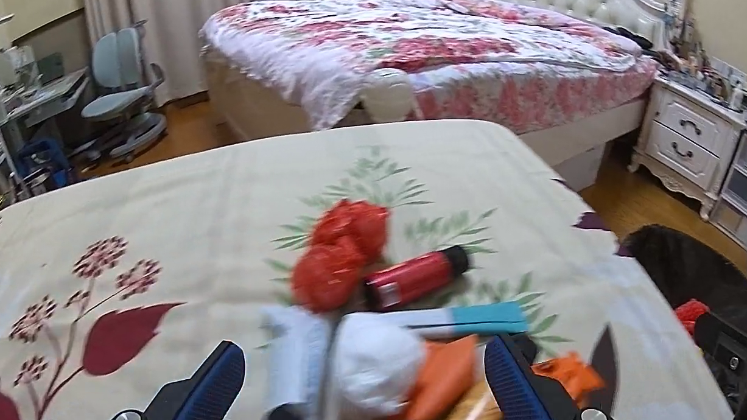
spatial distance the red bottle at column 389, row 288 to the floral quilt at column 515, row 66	33.8 in
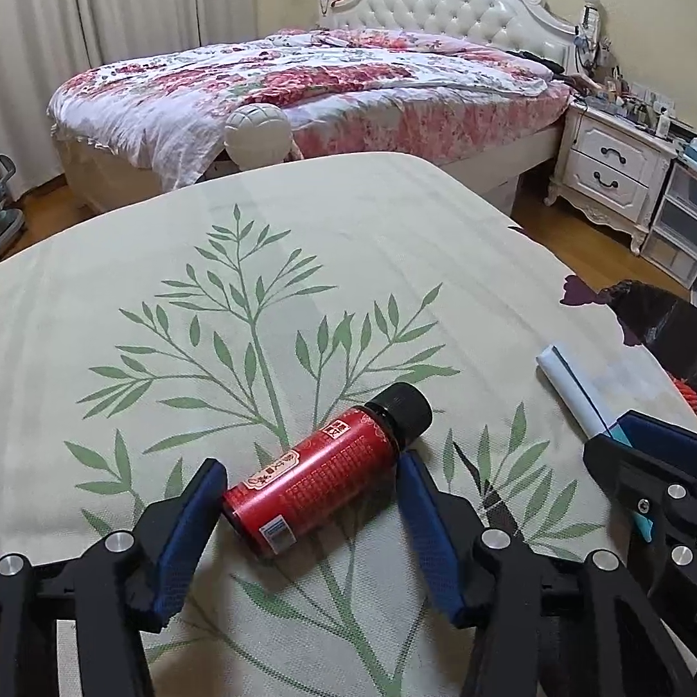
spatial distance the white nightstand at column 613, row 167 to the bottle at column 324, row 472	74.6 in
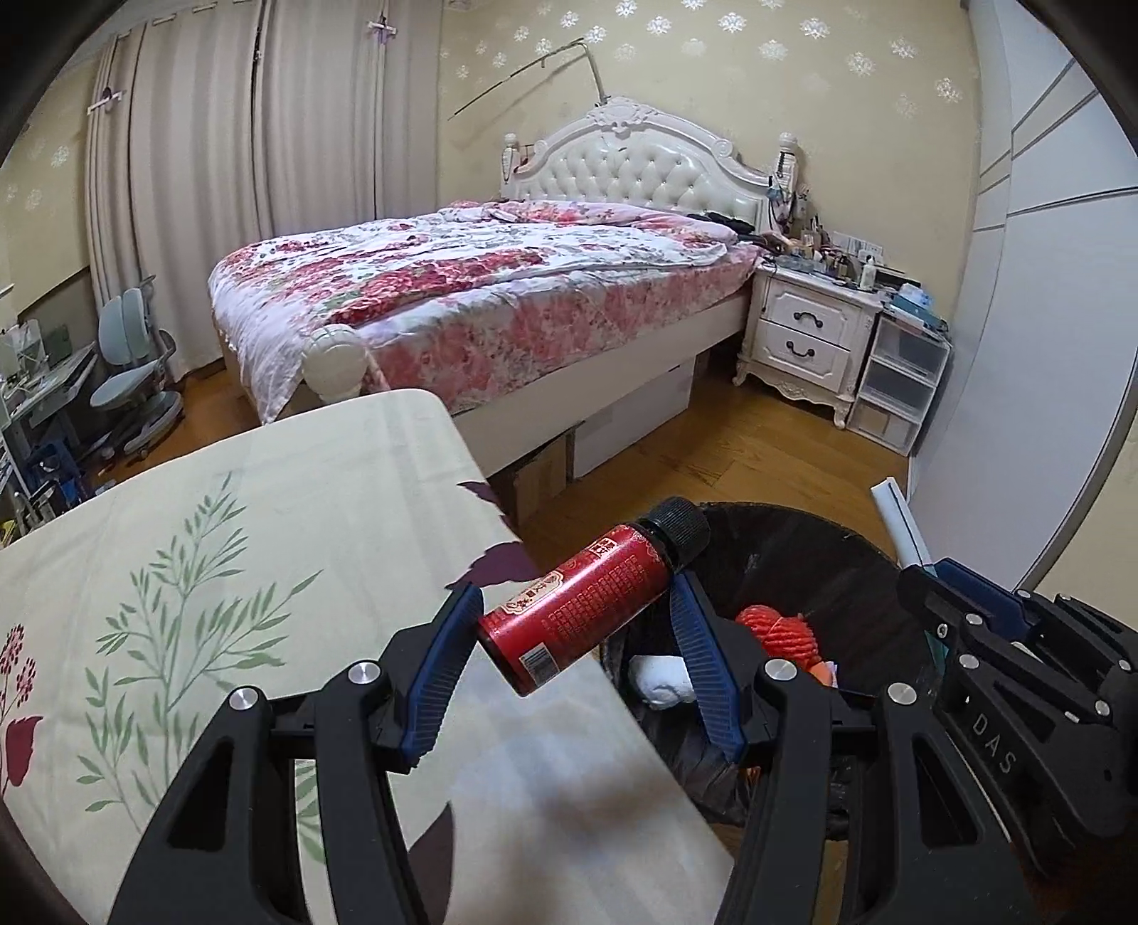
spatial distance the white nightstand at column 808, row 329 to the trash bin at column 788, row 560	58.8 in
